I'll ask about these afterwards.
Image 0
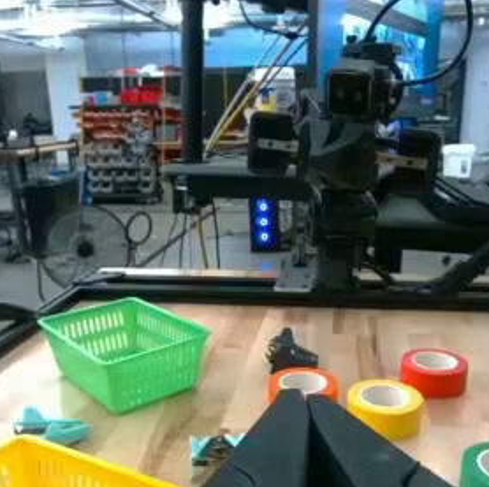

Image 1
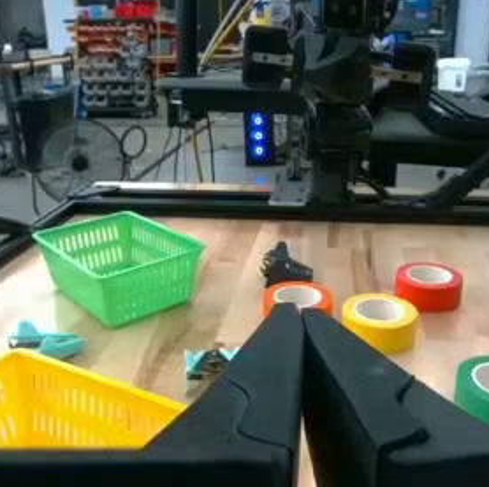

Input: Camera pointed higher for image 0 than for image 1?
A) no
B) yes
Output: B)
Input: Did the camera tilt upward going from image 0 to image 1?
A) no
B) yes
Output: A)
